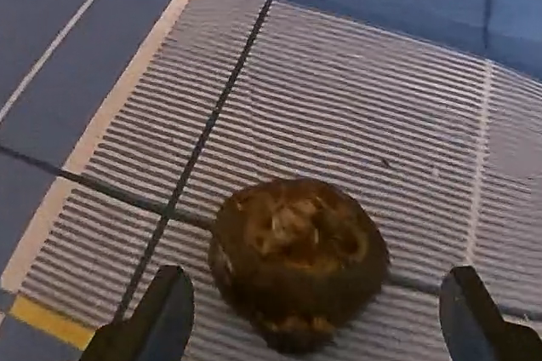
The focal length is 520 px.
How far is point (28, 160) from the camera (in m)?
0.158
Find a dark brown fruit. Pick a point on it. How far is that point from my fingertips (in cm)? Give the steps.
Where the fingertips would meet: pixel (319, 279), depth ≈ 12.9 cm
Dark brown fruit: pixel (295, 254), depth ≈ 12.6 cm
Forward = object depth - fingertip depth = 12.6 - 12.9 = -0.3 cm
Right of the fingertips ≈ -0.6 cm
Down from the fingertips ≈ -0.8 cm
Total distance = √(forward² + right² + down²) = √((-0.3)² + (-0.6)² + (-0.8)²) = 1.0 cm
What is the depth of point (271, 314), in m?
0.123
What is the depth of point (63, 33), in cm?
19.3
